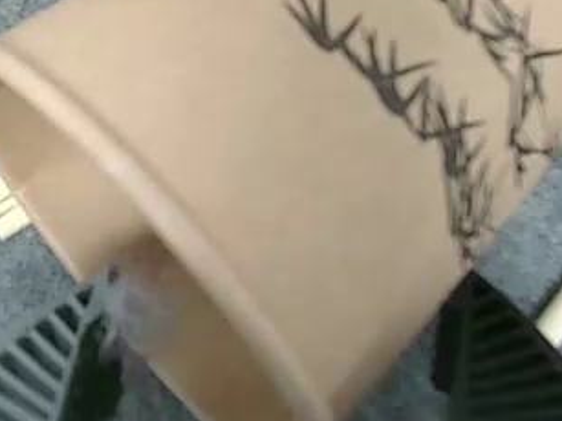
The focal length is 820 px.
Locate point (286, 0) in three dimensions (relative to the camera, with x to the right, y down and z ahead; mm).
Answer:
(1, -22, 87)

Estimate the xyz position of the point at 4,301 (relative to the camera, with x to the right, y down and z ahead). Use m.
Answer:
(-0.051, 0.017, 0.150)

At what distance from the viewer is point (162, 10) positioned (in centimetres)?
8.4

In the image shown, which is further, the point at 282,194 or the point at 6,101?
the point at 6,101

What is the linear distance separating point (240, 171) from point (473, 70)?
0.033 meters

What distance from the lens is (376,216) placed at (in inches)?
3.42

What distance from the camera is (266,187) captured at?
0.080 meters

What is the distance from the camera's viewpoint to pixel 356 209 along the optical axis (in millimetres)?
85

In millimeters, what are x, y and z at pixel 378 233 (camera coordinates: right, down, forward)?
(10, 2, 87)

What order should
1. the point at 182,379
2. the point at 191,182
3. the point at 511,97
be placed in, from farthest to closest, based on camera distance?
the point at 182,379
the point at 511,97
the point at 191,182

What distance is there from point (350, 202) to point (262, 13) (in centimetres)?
2.2

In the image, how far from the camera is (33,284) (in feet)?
0.496

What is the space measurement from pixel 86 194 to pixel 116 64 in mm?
54

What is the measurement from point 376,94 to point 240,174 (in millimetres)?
19

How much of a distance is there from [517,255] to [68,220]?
89 mm

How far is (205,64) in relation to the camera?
0.266 ft

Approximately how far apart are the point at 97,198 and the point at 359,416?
0.214 feet

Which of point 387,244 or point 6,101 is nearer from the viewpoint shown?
point 387,244

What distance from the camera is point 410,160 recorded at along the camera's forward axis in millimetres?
90

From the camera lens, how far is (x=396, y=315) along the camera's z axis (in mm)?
92

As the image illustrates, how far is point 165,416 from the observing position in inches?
5.94

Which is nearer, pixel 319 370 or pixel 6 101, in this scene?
pixel 319 370

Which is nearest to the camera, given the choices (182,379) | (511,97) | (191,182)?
(191,182)
